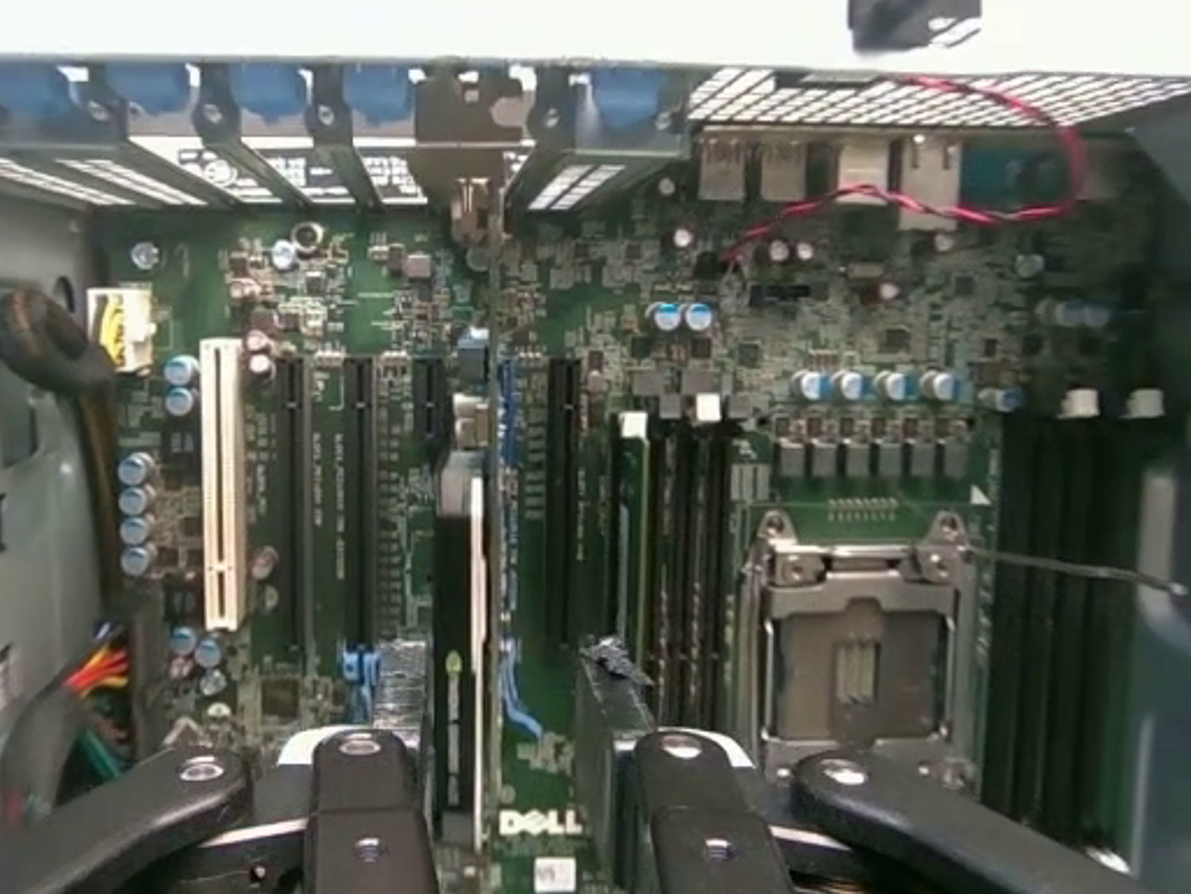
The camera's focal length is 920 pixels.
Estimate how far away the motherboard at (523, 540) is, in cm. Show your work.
Actual size ≈ 27.3 cm
Edge pixels: (123, 569), (999, 506)
Apparent size = √((999 - 123)² + (569 - 506)²) = 878 px
Distance from the camera = focal length · actual size / apparent size = 920 · 27.3 / 878 = 28.6 cm
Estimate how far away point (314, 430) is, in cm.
27.8
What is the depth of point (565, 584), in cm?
28.2
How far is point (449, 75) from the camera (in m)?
0.159
